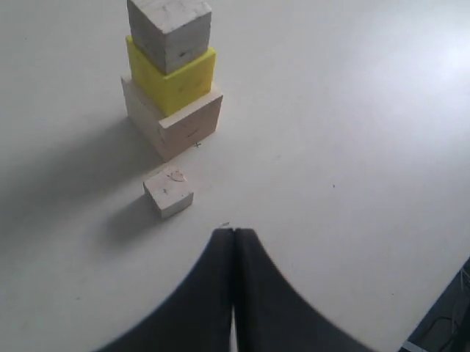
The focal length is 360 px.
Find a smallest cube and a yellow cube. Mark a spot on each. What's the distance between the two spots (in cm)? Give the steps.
Smallest cube: pixel (167, 186), depth ≈ 38.2 cm
Yellow cube: pixel (173, 91), depth ≈ 34.4 cm
Difference across the image ≈ 9.5 cm
Depth difference = 38.2 - 34.4 = 3.8 cm
Straight-line distance = √(difference across the image² + depth difference²) = √(9.5² + 3.8²) = 10.2 cm
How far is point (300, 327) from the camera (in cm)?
6.6
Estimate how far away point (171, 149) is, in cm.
41.7
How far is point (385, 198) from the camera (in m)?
0.46
